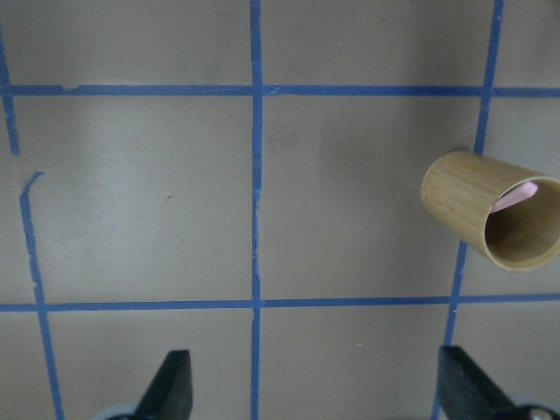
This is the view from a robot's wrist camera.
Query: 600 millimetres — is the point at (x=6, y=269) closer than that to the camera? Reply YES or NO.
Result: YES
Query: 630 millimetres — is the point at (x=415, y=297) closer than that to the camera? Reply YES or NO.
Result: YES
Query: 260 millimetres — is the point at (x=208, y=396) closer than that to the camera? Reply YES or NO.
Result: NO
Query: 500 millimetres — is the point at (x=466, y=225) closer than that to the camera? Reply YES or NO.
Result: YES
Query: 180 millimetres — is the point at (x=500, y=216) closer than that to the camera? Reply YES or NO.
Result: NO
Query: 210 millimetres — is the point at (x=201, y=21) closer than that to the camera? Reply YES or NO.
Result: NO
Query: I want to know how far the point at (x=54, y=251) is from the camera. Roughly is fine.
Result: 445 millimetres
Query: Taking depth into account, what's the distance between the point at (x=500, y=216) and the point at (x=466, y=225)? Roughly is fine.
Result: 91 millimetres
